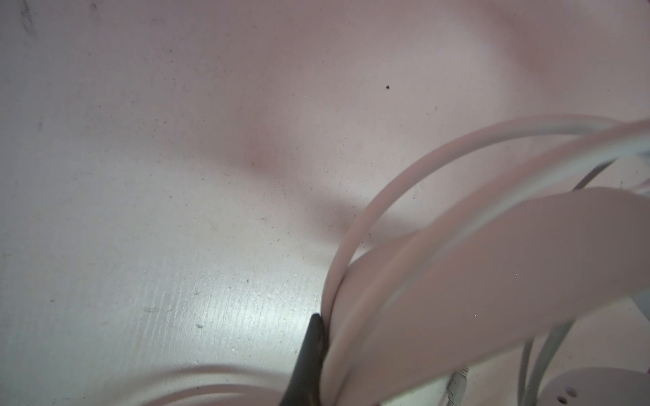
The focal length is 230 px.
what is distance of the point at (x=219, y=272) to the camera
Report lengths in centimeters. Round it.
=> 15
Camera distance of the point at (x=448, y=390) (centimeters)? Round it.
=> 24
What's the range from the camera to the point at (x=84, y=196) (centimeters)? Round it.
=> 12
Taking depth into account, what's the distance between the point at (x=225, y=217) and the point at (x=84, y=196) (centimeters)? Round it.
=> 7
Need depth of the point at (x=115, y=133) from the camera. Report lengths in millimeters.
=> 117
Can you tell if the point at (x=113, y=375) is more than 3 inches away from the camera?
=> Yep
